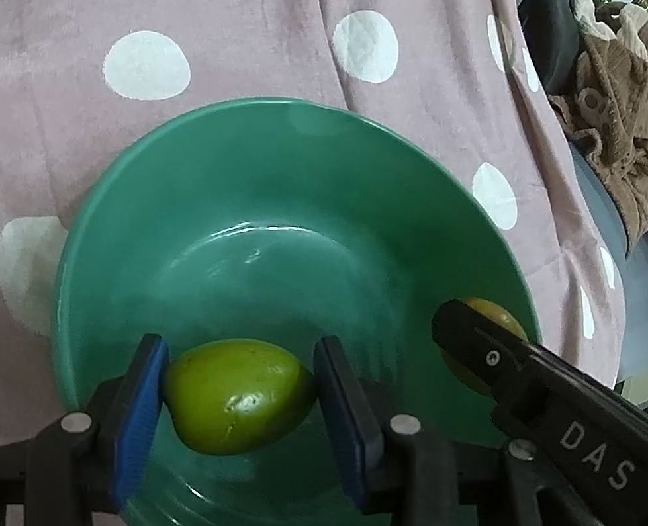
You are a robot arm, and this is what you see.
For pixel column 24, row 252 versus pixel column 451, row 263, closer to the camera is pixel column 24, row 252.
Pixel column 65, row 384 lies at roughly 83 mm from the camera.
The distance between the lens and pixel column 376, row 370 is 223 mm.
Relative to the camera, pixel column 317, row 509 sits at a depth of 164 mm.
